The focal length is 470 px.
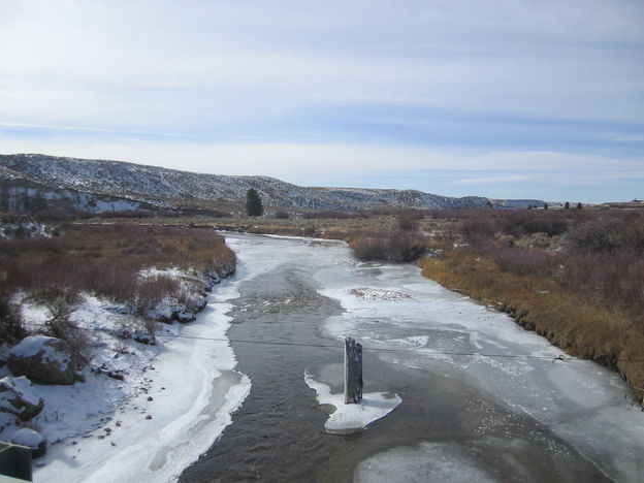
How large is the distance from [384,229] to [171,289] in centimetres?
2725

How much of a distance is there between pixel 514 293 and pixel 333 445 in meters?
11.6

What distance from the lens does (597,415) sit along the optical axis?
8.69m

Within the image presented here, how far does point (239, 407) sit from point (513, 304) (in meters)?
10.9

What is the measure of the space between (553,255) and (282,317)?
12.3 meters

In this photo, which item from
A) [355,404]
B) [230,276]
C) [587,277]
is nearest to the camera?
[355,404]

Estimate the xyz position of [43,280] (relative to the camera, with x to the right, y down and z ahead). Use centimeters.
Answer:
(-746, 104, 1259)

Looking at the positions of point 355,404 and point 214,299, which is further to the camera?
point 214,299

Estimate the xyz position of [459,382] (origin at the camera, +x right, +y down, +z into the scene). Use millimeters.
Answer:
(3018, 3087, 10292)

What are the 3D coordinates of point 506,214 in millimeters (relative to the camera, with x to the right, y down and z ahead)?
(15577, -2308, 39737)

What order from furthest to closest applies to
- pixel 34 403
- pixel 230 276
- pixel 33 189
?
pixel 33 189, pixel 230 276, pixel 34 403

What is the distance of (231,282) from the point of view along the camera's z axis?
22510 millimetres

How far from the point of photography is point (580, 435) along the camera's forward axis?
804cm

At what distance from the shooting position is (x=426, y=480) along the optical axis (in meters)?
6.76

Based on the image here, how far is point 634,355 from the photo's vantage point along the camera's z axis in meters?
10.3

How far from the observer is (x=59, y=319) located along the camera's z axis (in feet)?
32.3

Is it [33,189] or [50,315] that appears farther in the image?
[33,189]

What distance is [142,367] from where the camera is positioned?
33.4ft

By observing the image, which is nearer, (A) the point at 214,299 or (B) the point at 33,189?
(A) the point at 214,299

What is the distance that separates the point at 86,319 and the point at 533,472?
9.79m

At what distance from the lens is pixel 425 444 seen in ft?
25.4

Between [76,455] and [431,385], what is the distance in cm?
679

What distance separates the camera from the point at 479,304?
17.6 metres
